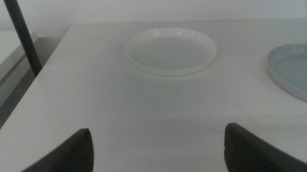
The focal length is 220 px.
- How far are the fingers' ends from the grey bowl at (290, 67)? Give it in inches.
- ~15.1 inches
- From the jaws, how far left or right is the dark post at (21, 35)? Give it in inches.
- Left: 9.1 inches
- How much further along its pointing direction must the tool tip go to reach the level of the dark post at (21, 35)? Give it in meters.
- ~0.283 meters
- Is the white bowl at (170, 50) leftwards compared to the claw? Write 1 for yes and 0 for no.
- 0
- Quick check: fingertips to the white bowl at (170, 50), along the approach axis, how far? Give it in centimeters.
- ~36.2 centimeters
